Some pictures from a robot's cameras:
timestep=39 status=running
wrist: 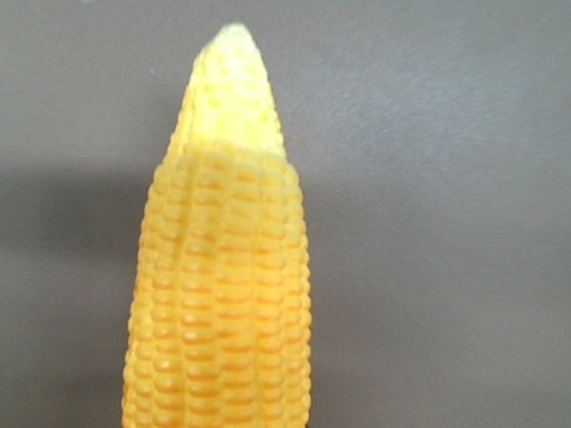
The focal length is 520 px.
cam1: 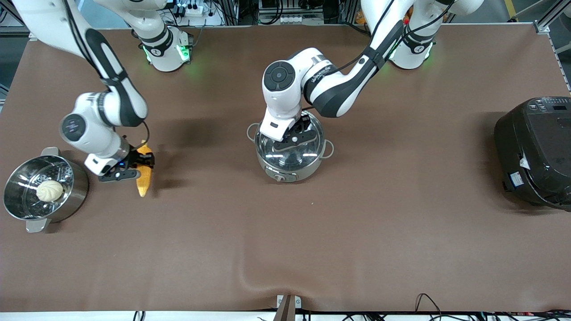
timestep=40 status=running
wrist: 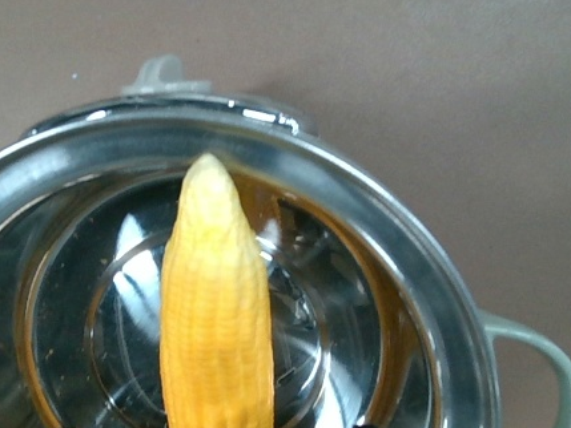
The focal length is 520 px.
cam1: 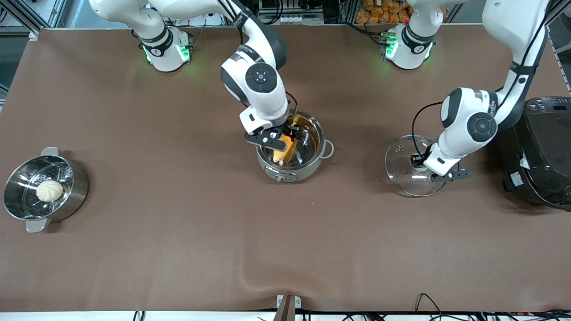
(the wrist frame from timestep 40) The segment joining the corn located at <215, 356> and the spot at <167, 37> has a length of 193 millimeters.
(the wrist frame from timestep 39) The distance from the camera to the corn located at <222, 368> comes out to 113 millimeters.
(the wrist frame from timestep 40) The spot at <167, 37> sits 291 millimeters from the camera.
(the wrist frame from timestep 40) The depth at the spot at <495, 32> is 291 millimeters.
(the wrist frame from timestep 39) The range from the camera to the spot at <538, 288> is 201 millimeters.
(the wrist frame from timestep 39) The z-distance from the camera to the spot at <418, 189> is 196 millimeters.
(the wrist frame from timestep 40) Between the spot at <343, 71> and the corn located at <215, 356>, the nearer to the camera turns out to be the corn located at <215, 356>.
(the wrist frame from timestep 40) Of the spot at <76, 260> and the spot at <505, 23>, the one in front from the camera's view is the spot at <76, 260>.
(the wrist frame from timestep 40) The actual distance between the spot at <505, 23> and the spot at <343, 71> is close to 89 millimeters.
